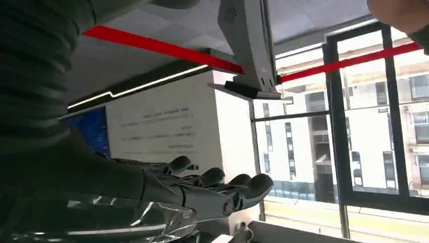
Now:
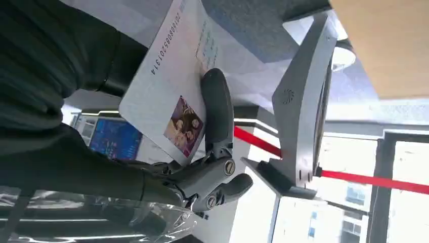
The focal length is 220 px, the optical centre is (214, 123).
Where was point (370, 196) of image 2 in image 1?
[326, 95]
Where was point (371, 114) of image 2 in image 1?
[310, 22]
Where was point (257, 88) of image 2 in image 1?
[201, 28]
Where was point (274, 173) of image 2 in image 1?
[240, 87]
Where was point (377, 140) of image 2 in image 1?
[321, 46]
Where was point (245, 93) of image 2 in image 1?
[194, 38]
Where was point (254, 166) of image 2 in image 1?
[222, 86]
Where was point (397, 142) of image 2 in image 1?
[338, 42]
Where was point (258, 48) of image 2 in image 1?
out of view
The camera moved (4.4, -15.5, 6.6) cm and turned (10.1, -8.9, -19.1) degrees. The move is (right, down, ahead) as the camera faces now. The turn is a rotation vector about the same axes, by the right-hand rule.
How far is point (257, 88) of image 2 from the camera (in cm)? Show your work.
Same point in image 1: (201, 28)
Lens distortion: small
Corrected for the turn = (201, 28) rotated by (-10.1, 8.9, 19.1) degrees = (259, 76)
Disparity in y = 76 - 88 = -12 px
Pixels from centre = 76 - 123 = -47 px
Depth = (focal length × move down - pixels from centre × move ahead) / disparity = (220 × (-15.5) - (-47) × 6.6) / (-12) = (-3410 - (-310.2)) / (-12) = -3099.8 / (-12) = 258.3 cm
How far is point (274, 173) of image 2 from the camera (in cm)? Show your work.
Same point in image 1: (240, 87)
Lens distortion: small
Corrected for the turn = (240, 87) rotated by (-10.1, 8.9, 19.1) degrees = (279, 141)
Disparity in y = 141 - 173 = -32 px
Pixels from centre = 141 - 123 = 18 px
Depth = (focal length × move down - pixels from centre × move ahead) / disparity = (220 × (-15.5) - 18 × 6.6) / (-32) = (-3410 - 118.8) / (-32) = -3528.8 / (-32) = 110.3 cm
